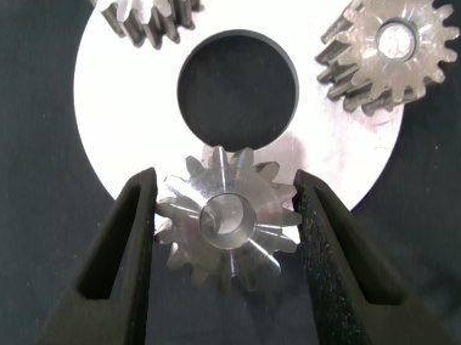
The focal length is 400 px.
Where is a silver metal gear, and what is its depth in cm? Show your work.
Position in the image: (387, 38)
Endpoints: (352, 2), (424, 95)
Apparent size = √((424 - 352)² + (95 - 2)²) = 118 px
Physical size ≈ 4.0 cm
Distance = focal length × physical size / apparent size = 400 × 4.0 / 118 = 13.6 cm
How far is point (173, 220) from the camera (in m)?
0.113
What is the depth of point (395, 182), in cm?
17.5
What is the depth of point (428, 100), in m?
0.172
